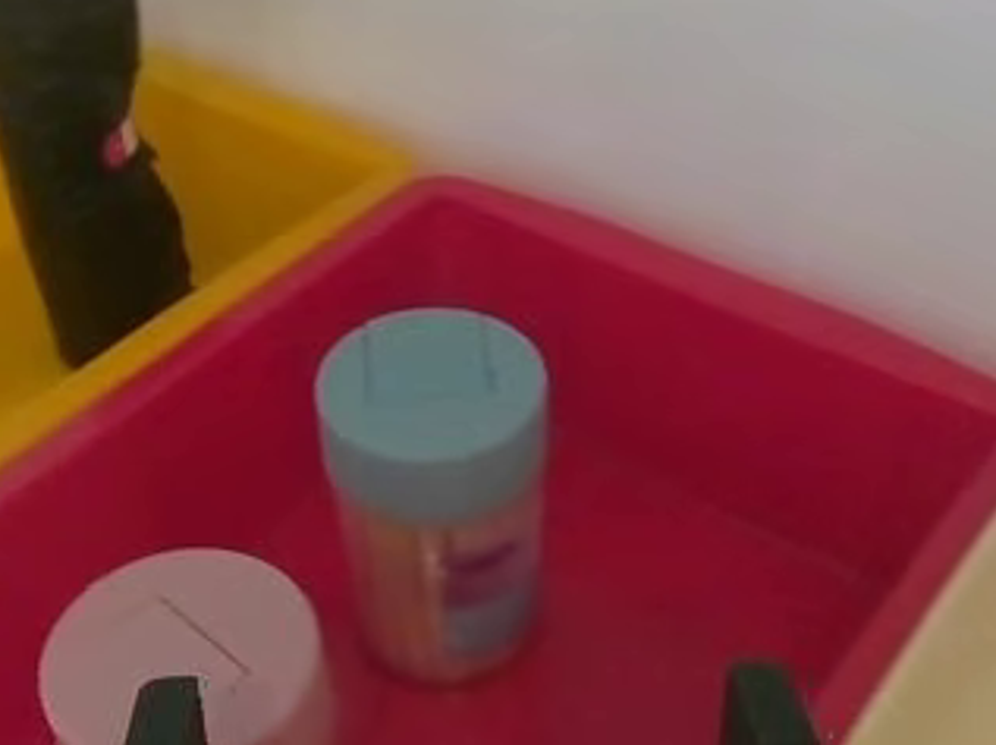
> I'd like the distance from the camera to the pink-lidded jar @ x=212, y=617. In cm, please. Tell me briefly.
In camera coordinates, the pink-lidded jar @ x=212, y=617 has a depth of 22.0 centimetres.
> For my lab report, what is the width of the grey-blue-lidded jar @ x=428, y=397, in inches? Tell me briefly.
The real width of the grey-blue-lidded jar @ x=428, y=397 is roughly 1.7 inches.
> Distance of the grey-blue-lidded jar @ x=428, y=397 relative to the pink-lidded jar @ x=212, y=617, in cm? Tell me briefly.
The straight-line distance between the pink-lidded jar @ x=212, y=617 and the grey-blue-lidded jar @ x=428, y=397 is 6.8 centimetres.
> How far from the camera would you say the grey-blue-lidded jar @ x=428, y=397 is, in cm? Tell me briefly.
The grey-blue-lidded jar @ x=428, y=397 sits 25.9 centimetres from the camera.
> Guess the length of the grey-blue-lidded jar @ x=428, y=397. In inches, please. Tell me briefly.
Judging from the image, the grey-blue-lidded jar @ x=428, y=397 is about 3.5 inches long.
